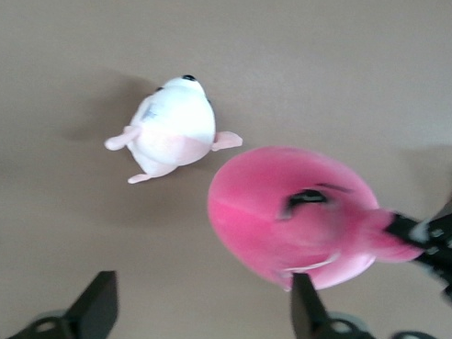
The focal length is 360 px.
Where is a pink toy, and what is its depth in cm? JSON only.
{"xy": [291, 210], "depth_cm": 33.0}
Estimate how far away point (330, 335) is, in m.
0.10
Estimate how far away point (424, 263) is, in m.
0.29
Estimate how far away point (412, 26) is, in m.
0.68
